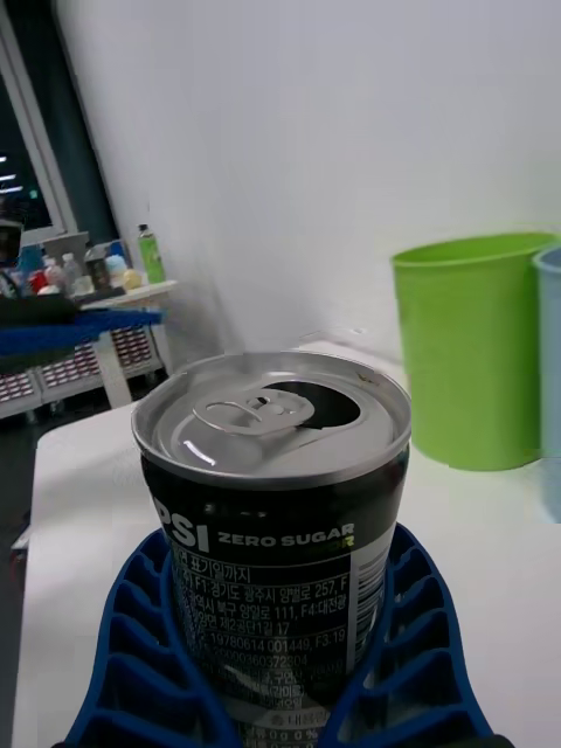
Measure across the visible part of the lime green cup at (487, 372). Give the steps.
Actual size ≈ 26.2 cm
Edge pixels: (474, 239), (498, 469)
Apparent size = √((498 − 474)² + (469 − 239)²) = 231 px
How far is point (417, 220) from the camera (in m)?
0.651
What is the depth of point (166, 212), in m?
1.899
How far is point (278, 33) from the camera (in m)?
0.789
